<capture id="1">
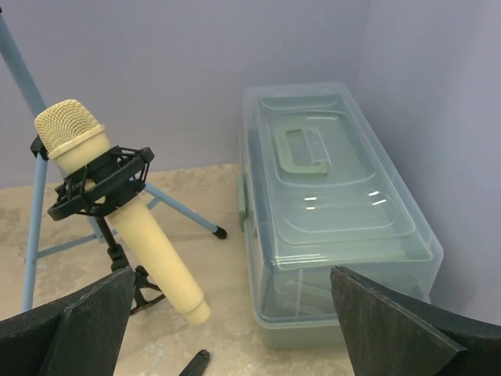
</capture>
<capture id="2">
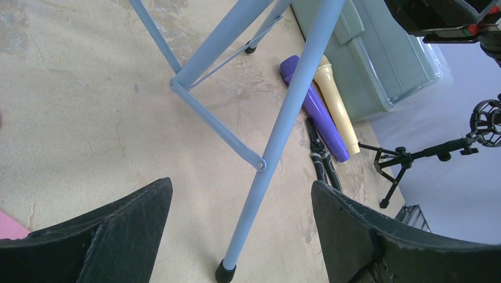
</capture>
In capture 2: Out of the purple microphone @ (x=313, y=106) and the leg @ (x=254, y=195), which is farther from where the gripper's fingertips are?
the purple microphone
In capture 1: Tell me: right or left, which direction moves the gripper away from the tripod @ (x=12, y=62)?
right
